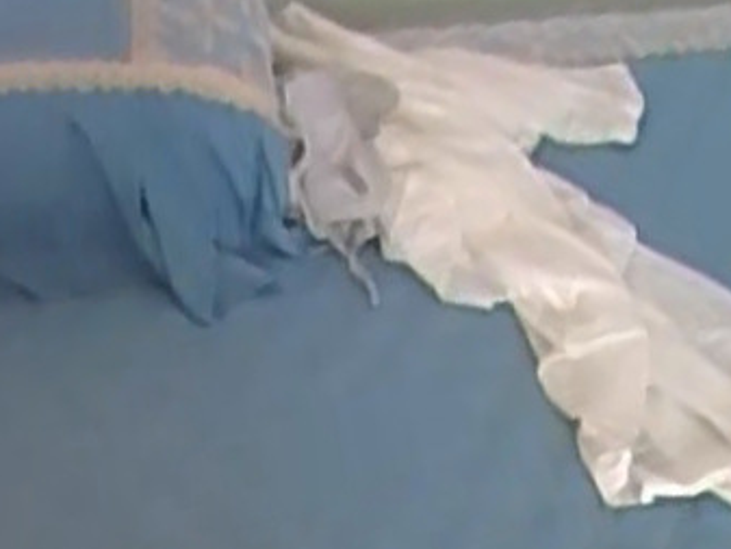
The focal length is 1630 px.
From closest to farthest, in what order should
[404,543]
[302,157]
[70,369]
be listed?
[404,543], [70,369], [302,157]

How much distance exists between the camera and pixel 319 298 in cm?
107.3

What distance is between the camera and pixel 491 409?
0.973 m

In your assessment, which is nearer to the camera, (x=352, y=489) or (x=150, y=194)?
(x=352, y=489)

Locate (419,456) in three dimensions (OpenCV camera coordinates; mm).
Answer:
(31, 104, 937)

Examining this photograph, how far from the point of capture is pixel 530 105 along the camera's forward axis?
1236 millimetres

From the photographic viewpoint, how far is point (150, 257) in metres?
1.056

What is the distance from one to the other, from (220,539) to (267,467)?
62 mm

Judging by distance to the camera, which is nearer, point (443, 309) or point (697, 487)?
point (697, 487)

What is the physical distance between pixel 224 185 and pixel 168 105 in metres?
0.065

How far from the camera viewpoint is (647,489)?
3.047 feet

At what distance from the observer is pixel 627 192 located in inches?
46.99

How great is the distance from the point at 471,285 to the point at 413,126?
0.144 metres

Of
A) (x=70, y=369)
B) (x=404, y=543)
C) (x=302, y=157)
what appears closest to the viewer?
(x=404, y=543)

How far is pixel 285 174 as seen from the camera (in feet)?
3.551

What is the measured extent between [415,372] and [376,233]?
5.07 inches

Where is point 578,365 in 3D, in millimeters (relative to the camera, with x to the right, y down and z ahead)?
(131, 56, 1012)

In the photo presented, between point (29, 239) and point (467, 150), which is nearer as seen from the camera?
point (29, 239)

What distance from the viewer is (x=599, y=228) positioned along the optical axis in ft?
3.687

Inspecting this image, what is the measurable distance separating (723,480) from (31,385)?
418 mm

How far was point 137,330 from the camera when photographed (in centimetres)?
103.4

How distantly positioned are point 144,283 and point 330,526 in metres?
0.255

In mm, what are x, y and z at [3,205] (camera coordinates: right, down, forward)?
(-224, -43, 1008)
